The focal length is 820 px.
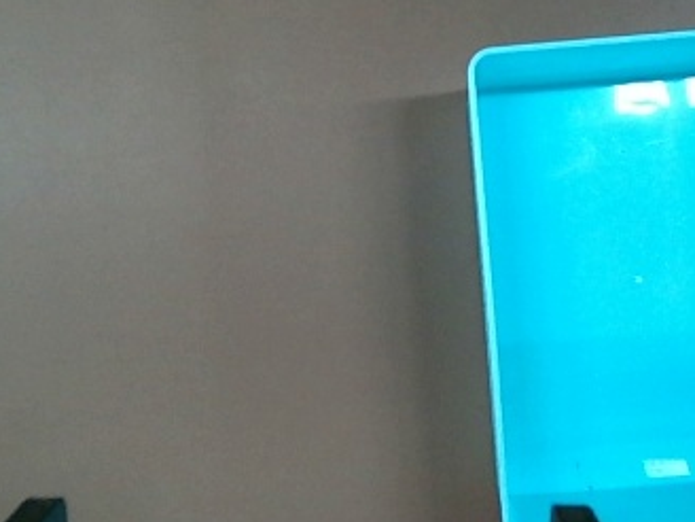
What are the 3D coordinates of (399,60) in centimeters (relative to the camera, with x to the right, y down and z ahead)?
(3.7, -14.5, 58.5)

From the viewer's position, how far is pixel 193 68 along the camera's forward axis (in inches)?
23.35

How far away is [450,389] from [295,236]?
157 mm

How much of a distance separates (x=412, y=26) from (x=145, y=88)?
19.9 centimetres

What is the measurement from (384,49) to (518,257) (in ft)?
0.584

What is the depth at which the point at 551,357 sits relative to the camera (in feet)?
1.945

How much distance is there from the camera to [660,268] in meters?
0.585

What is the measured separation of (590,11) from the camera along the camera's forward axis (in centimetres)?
57.6

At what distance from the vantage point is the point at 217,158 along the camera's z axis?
59.6 centimetres

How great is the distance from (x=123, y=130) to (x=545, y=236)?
1.035ft

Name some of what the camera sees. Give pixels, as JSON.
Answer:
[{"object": "blue bin", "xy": [494, 270]}]

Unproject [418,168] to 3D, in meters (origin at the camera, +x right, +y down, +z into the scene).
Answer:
(0.051, -0.067, 0.589)

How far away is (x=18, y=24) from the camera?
23.53 inches

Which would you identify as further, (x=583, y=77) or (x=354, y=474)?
(x=354, y=474)

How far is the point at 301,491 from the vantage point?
0.606 m

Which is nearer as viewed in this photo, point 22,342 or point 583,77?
point 583,77

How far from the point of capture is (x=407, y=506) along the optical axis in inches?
23.74
